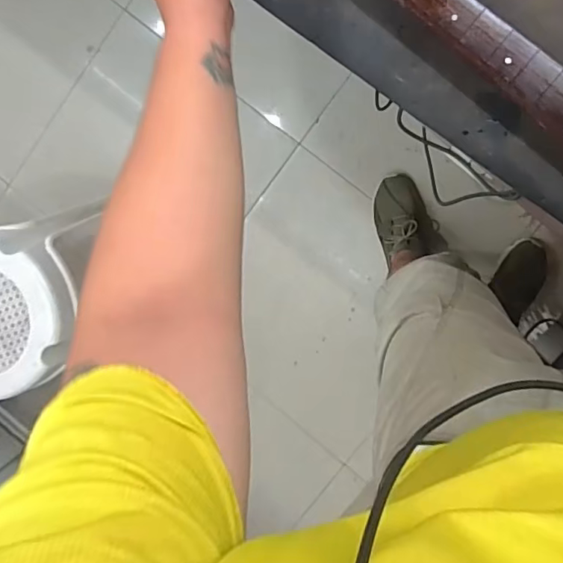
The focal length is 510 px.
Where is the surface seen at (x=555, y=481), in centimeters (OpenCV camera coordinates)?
(16.1, 10.9, 31.2)

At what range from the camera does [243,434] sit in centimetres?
35.3

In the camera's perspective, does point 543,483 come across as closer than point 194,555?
No

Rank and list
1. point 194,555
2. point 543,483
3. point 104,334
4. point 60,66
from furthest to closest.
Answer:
point 60,66 > point 104,334 > point 543,483 > point 194,555

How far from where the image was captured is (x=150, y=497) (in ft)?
0.853

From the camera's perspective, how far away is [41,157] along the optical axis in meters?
1.477

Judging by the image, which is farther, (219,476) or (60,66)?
(60,66)

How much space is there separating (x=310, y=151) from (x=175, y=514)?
3.659 feet

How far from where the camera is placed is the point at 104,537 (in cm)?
23.7

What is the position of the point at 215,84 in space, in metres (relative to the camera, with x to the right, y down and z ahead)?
(-0.051, -0.159, 0.386)

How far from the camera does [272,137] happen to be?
1272mm

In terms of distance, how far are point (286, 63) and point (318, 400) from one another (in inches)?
33.72

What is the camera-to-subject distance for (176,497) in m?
0.267

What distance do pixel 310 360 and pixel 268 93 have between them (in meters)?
0.696

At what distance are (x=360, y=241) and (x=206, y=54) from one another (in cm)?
98.2

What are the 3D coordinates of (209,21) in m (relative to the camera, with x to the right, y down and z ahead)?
(-0.058, -0.212, 0.383)

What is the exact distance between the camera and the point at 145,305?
1.177 ft

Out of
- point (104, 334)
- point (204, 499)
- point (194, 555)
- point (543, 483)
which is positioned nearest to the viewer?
point (194, 555)

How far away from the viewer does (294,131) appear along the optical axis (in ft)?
4.125

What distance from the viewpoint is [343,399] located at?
1.381 m

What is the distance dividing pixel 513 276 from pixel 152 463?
1042 millimetres

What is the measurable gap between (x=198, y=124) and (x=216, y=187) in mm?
49
